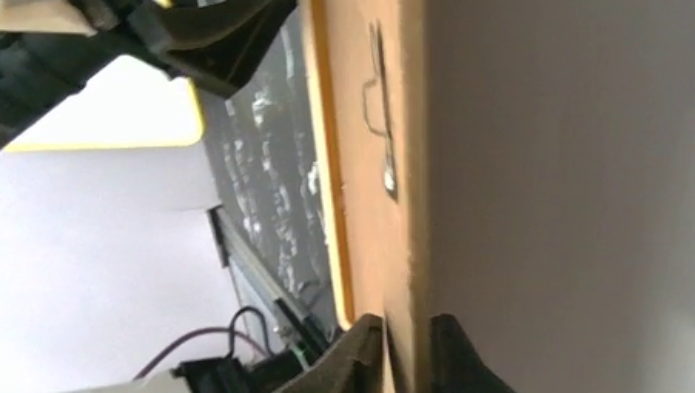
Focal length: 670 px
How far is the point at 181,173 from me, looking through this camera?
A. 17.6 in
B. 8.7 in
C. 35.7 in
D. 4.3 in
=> C. 35.7 in
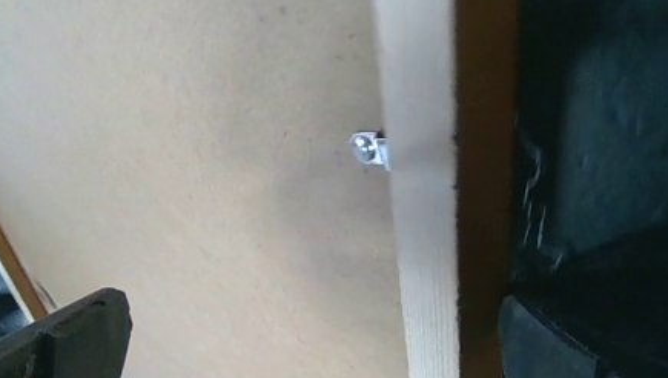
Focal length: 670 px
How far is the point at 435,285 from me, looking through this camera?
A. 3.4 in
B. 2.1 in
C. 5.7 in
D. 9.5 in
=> C. 5.7 in
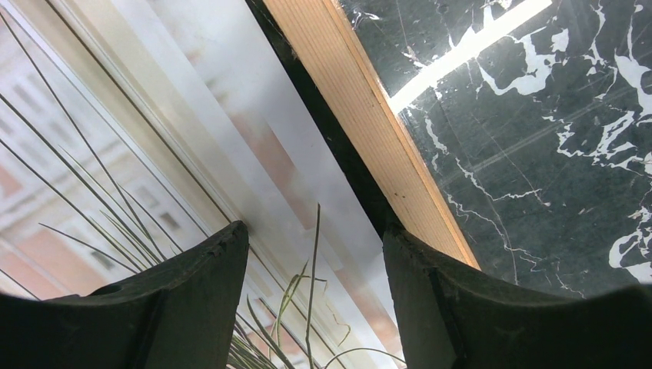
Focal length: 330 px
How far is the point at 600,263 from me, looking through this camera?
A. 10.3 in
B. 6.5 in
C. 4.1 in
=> B. 6.5 in
